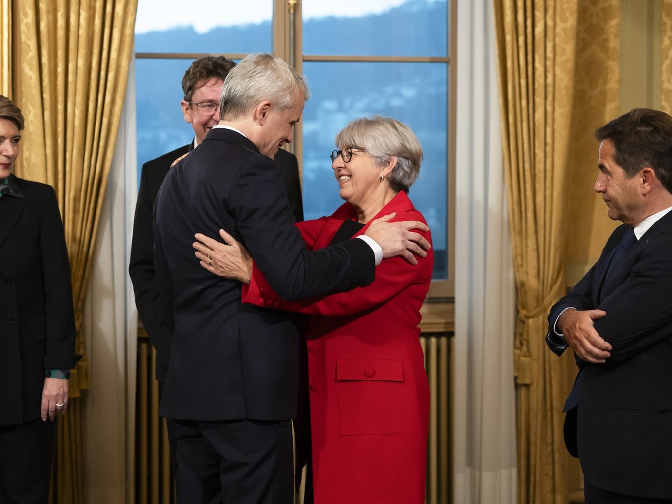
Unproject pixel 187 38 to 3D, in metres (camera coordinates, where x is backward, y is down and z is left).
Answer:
(-3.95, -1.05, 0.72)

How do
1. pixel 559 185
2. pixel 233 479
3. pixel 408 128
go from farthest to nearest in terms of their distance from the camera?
pixel 559 185 → pixel 408 128 → pixel 233 479

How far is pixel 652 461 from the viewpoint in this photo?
2167 mm

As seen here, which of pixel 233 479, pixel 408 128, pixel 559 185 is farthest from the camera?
pixel 559 185

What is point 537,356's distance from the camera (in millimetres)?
3847

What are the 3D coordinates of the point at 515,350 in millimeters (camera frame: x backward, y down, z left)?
(-3902, 473, -861)

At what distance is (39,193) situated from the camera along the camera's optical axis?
280 centimetres

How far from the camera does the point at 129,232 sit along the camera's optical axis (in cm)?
364

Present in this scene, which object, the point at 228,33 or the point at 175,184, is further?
the point at 228,33

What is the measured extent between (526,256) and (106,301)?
6.39 ft

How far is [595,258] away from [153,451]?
2317mm

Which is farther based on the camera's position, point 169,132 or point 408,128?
point 169,132

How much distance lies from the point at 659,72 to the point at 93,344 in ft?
9.67

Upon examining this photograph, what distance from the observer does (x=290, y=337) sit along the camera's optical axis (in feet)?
7.07

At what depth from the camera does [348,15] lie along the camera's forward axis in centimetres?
406

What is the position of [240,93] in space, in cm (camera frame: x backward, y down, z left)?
(-209, -41, 25)

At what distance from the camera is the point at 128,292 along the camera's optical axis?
143 inches

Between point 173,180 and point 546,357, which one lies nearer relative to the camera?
point 173,180

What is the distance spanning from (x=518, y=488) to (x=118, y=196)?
233cm

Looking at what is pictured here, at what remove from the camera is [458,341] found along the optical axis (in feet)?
12.7

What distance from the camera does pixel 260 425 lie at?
208cm

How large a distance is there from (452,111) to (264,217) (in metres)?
2.37

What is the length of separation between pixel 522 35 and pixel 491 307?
1.28 m
